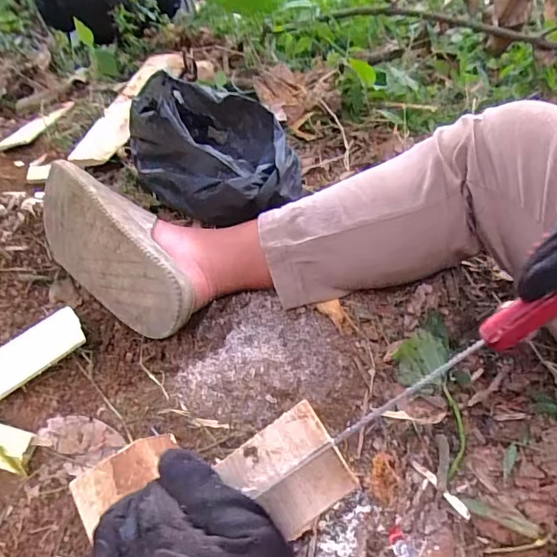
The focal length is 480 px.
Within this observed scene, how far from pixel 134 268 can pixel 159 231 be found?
73mm

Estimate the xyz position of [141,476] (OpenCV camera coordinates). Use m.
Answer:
(-0.122, 0.176, 0.429)

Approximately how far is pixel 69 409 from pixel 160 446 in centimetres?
14.4

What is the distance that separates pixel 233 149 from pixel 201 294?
0.973 feet

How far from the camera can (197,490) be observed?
28.8cm

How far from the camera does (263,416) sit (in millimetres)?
526

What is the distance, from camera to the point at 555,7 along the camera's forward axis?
0.99m

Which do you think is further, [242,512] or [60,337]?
[60,337]

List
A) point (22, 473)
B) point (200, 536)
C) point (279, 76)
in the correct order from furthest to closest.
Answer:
point (279, 76) > point (22, 473) > point (200, 536)

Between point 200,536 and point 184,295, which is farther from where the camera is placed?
point 184,295

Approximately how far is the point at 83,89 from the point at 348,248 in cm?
83.6

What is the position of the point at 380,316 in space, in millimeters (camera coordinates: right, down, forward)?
(128, 47, 598)

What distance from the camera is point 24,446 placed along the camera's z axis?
49.4 cm

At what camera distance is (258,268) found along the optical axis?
0.60 m

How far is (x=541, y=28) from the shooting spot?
1040 millimetres

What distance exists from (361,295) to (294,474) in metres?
0.32

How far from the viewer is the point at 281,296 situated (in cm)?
60.1

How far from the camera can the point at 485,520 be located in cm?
44.8

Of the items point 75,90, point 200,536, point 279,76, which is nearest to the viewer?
point 200,536

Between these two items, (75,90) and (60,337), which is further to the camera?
(75,90)

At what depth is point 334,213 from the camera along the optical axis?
1.904 ft

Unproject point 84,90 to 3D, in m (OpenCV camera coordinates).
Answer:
(-0.440, -0.428, 1.087)

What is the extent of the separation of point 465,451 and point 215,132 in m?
0.58
